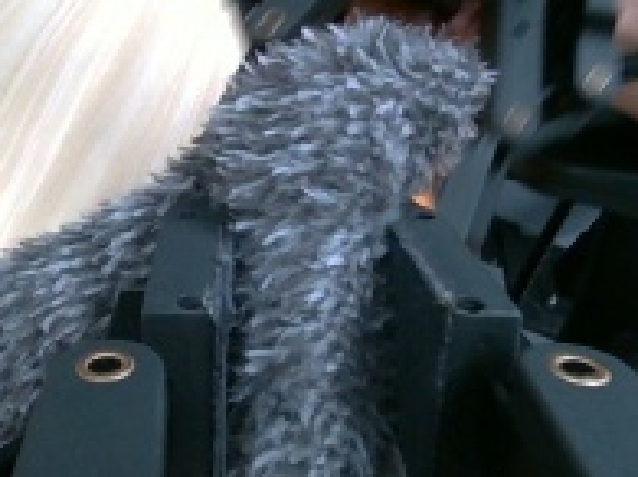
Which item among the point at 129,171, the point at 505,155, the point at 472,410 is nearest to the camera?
the point at 472,410

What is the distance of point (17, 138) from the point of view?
29.6cm

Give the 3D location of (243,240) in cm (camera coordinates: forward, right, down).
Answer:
(10.3, -1.1, 0.0)

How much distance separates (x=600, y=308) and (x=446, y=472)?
1.441ft

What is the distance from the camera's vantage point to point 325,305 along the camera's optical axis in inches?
3.63

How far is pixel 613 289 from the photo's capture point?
476mm

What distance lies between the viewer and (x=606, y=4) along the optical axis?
167 millimetres

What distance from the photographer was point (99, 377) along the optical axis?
6.9 centimetres

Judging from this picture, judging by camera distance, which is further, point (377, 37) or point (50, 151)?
point (50, 151)

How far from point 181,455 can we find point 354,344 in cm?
2.6

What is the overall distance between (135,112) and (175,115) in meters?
0.021

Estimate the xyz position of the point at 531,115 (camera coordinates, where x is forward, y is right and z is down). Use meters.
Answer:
(0.159, 0.045, -0.027)

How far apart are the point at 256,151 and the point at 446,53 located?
4.3 centimetres

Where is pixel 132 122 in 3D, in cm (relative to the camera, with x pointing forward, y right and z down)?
(33.4, -9.1, -5.6)

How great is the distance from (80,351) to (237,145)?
51mm

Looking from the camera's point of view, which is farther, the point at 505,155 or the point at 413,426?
the point at 505,155

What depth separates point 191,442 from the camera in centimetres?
7.9

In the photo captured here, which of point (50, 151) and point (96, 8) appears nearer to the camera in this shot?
point (50, 151)

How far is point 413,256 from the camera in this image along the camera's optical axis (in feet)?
0.298

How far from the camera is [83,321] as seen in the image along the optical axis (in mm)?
103

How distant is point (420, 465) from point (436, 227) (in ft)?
0.108

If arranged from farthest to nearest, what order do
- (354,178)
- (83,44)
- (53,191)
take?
1. (83,44)
2. (53,191)
3. (354,178)

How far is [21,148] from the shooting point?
0.292 metres
